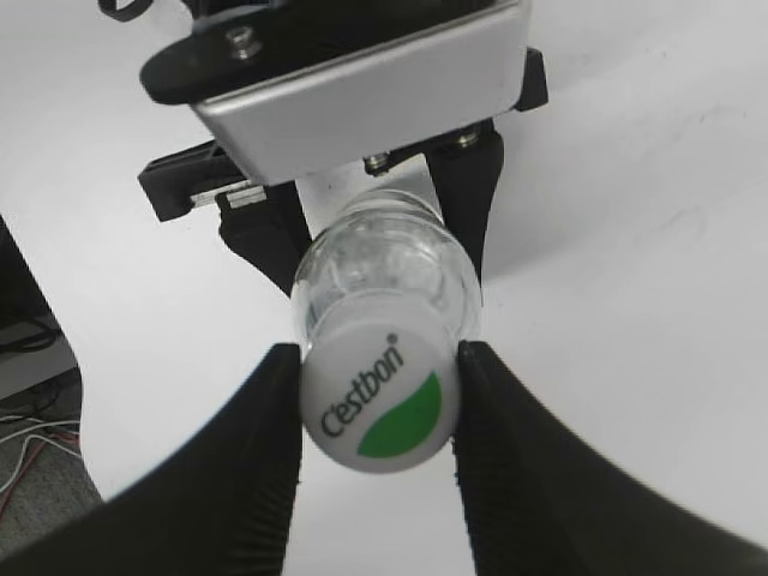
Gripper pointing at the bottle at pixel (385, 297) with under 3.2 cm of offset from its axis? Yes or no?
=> Yes
